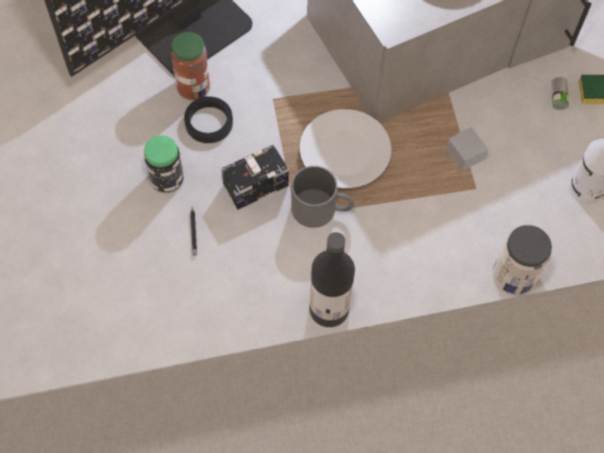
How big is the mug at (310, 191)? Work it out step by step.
Real span ≈ 11.0 cm
Endpoints: (296, 173), (331, 218)
Apparent span = √((331 − 296)² + (218 − 173)²) = 57 px
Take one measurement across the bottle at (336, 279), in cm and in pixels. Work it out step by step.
Real span ≈ 7.3 cm
Endpoints: (310, 277), (353, 281)
Apparent span = √((353 − 310)² + (281 − 277)²) = 43 px
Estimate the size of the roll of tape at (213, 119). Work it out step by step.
Real span ≈ 9.8 cm
Endpoints: (184, 119), (232, 119)
Apparent span = 232 − 184 = 48 px
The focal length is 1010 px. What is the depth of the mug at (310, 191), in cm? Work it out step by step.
Depth = focal length × real span / apparent span = 1010 × 11.0 / 57 = 194.9 cm
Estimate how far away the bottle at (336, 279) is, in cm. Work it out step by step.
Depth = focal length × real span / apparent span = 1010 × 7.3 / 43 = 171.5 cm
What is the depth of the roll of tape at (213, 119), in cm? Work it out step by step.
Depth = focal length × real span / apparent span = 1010 × 9.8 / 48 = 206.2 cm
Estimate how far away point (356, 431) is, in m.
2.551
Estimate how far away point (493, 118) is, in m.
2.093
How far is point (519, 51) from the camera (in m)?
2.098
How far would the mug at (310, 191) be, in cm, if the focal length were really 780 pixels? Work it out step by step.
Depth = focal length × real span / apparent span = 780 × 11.0 / 57 = 150.5 cm
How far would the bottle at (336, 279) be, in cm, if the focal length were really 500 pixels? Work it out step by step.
Depth = focal length × real span / apparent span = 500 × 7.3 / 43 = 84.9 cm
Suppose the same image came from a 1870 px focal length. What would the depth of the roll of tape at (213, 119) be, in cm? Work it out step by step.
Depth = focal length × real span / apparent span = 1870 × 9.8 / 48 = 381.8 cm
